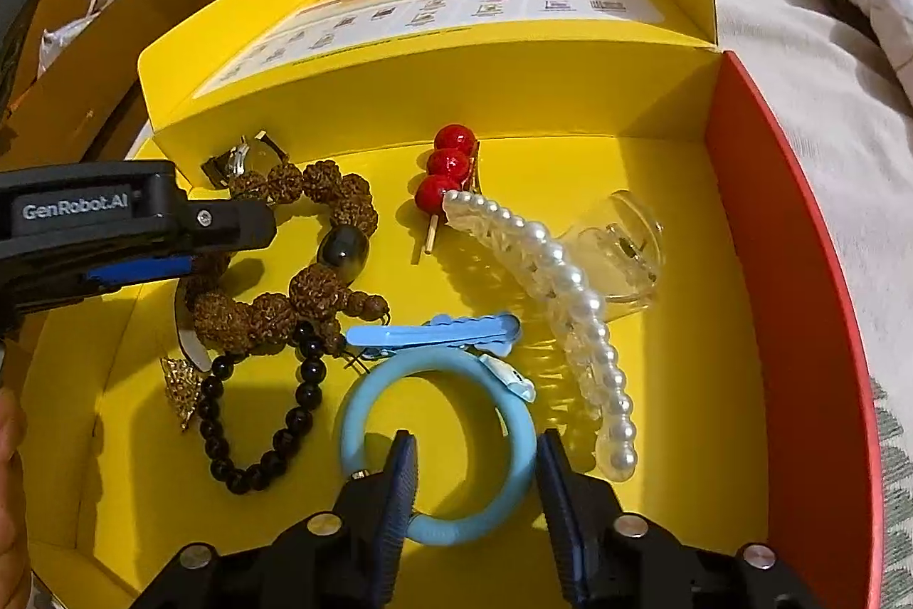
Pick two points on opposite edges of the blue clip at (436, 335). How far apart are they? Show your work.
Real span: about 5.7 cm
Edge pixels: (346, 338), (520, 334)
Span in the image = sqrt((520 - 346)^2 + (338 - 334)^2) = 174 px
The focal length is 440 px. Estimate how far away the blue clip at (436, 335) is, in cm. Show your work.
Distance from the camera = focal length * real span / span in the image = 440 * 5.7 / 174 = 14.4 cm
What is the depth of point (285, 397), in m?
0.158
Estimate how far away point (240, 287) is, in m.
0.191
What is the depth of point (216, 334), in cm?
15.0
